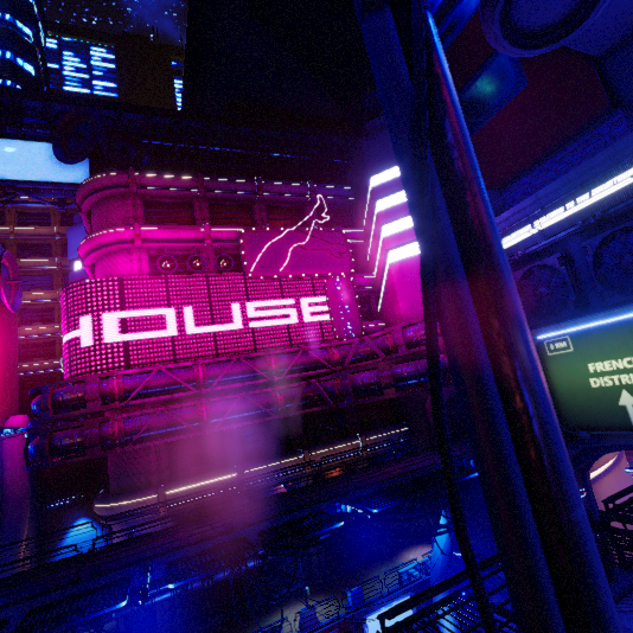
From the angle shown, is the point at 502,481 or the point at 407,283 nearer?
the point at 502,481

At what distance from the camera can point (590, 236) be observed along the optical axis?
22.2 m

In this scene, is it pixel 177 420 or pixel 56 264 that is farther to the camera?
pixel 56 264

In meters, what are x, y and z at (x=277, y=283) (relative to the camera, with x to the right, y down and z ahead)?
(-3.08, -2.68, 31.09)

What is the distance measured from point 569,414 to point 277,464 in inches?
759

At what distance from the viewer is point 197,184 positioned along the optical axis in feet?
104

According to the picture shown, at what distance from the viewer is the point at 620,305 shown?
2045 centimetres

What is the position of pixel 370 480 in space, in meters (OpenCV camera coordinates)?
(2.84, 8.52, 19.69)

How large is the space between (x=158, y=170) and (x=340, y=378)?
29.1m

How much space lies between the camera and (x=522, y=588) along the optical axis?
0.50 metres

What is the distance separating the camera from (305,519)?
52.8 feet

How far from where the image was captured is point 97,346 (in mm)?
25496

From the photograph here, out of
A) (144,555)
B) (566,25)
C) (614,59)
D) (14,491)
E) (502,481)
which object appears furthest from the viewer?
(14,491)

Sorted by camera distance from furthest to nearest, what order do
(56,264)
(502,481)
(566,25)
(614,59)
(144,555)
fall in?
(56,264)
(614,59)
(566,25)
(144,555)
(502,481)

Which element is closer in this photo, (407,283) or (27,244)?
(407,283)

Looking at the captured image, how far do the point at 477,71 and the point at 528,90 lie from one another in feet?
22.8

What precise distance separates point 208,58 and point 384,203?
138 feet

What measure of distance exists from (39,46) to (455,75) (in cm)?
8307

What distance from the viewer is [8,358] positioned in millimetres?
36315

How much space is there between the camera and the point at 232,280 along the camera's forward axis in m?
29.8

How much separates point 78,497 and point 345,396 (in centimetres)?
2673

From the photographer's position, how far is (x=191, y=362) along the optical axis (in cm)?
2572

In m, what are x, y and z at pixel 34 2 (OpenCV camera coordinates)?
(-56.87, -63.59, 78.56)
